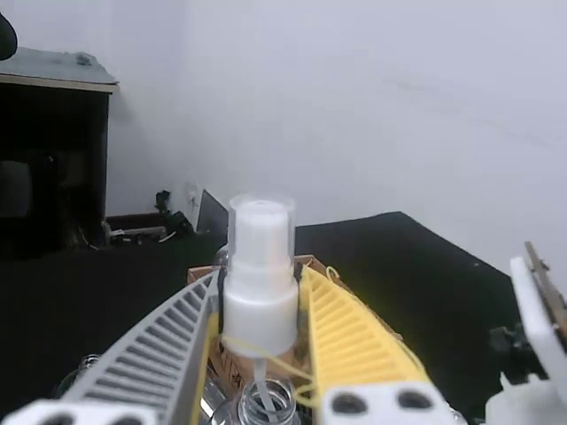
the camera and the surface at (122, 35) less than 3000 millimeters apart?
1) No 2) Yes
2

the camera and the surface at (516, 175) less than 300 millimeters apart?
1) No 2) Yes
1

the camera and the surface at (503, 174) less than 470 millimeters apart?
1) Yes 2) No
2

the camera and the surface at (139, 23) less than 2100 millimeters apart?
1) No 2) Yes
2

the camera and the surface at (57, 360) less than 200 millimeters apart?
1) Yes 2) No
2

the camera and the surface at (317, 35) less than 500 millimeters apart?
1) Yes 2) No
2

